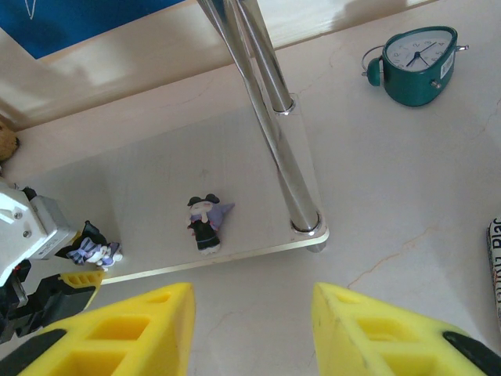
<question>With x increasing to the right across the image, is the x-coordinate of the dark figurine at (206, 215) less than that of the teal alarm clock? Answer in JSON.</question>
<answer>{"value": "yes"}</answer>
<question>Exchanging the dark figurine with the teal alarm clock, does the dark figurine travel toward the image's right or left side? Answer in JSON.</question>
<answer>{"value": "right"}</answer>
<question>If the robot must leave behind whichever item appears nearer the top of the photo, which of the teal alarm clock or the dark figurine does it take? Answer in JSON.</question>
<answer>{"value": "the dark figurine"}</answer>
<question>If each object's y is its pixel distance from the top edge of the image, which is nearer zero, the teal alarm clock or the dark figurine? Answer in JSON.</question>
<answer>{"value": "the teal alarm clock"}</answer>
